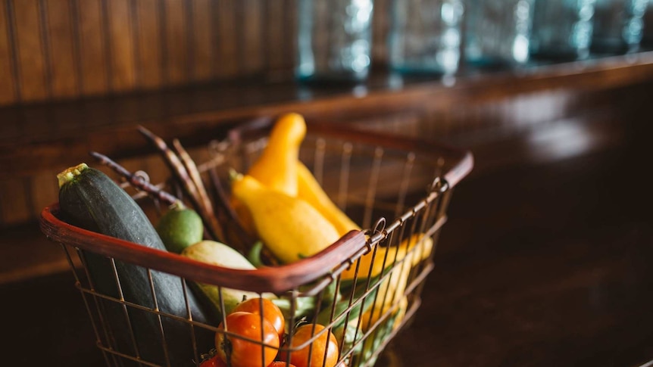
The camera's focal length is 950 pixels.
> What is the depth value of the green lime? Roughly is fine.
101 centimetres
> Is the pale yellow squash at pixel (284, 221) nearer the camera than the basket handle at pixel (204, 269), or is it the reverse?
the basket handle
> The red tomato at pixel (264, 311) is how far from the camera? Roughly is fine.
89 centimetres
